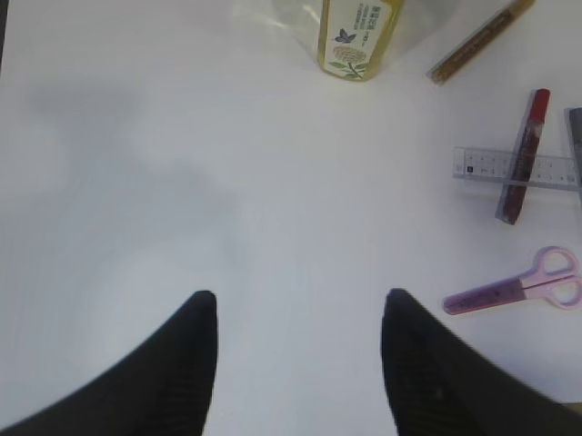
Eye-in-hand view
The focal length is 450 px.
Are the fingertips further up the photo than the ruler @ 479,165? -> No.
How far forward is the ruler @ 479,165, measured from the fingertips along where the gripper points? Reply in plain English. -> The gripper's remaining advance to be level with the ruler @ 479,165 is 0.296 m.
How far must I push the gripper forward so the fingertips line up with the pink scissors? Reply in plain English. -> The remaining forward travel before the fingers are even with the pink scissors is 0.241 m.
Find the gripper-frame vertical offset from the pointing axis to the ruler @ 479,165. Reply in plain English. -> The up/down move of the end effector in its own frame that lines it up with the ruler @ 479,165 is 0.043 m down.
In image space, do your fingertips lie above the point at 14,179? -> No.
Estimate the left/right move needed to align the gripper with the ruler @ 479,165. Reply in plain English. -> Relative to the jaws, the side-to-side position of the ruler @ 479,165 is 0.168 m right.
